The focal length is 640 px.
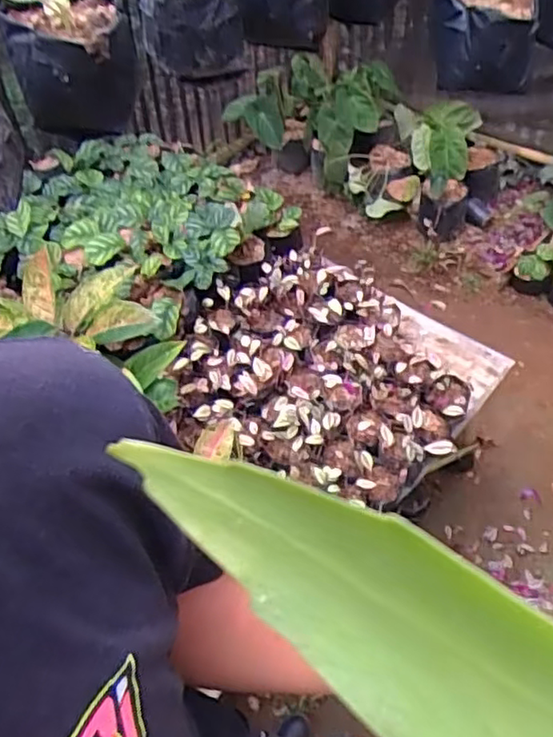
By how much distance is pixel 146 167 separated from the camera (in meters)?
2.265

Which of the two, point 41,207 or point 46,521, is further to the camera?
point 41,207

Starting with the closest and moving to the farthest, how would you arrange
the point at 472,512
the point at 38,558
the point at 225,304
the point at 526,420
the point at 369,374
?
the point at 38,558
the point at 369,374
the point at 225,304
the point at 472,512
the point at 526,420

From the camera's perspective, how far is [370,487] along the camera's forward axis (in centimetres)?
150.7

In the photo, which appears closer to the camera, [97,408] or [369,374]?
[97,408]

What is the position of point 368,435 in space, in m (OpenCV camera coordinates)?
(0.233, 0.169, 1.616)

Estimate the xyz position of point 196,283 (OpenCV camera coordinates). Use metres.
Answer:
(-0.235, -0.251, 1.898)

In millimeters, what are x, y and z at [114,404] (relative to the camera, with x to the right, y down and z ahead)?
(-66, 14, 265)

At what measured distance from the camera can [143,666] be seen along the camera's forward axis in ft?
0.887

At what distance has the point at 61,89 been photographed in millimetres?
784

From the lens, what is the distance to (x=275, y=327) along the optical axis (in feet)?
6.157

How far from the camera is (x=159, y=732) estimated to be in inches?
10.90

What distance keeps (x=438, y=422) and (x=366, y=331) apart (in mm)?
343

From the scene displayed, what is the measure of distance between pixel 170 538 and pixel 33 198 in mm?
2038

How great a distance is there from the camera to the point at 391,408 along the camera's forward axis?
5.505 feet

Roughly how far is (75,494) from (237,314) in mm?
1669

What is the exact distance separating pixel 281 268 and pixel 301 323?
0.231m

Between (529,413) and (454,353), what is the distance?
0.728 metres

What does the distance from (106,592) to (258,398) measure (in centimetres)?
144.4

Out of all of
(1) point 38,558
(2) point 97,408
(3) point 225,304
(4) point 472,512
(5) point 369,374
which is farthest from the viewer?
(4) point 472,512

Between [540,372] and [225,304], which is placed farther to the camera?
[540,372]

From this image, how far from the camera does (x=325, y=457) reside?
1581 mm

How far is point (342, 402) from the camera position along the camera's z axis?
168.1 centimetres
